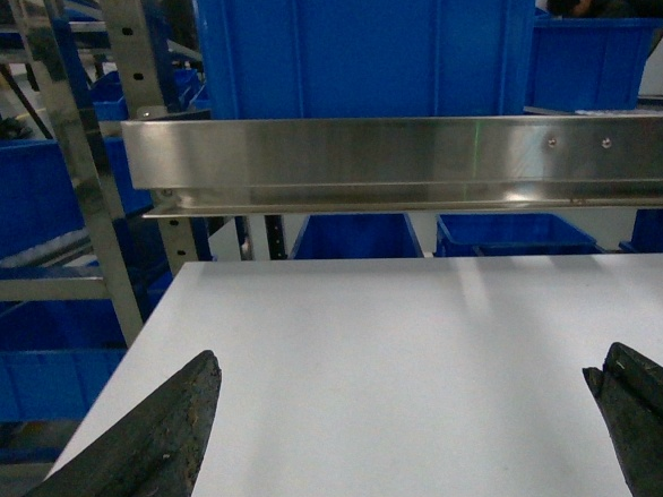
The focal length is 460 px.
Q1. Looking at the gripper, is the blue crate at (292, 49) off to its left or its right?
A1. The answer is left.

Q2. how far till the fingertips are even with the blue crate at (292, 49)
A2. I'd say 16.1 in.

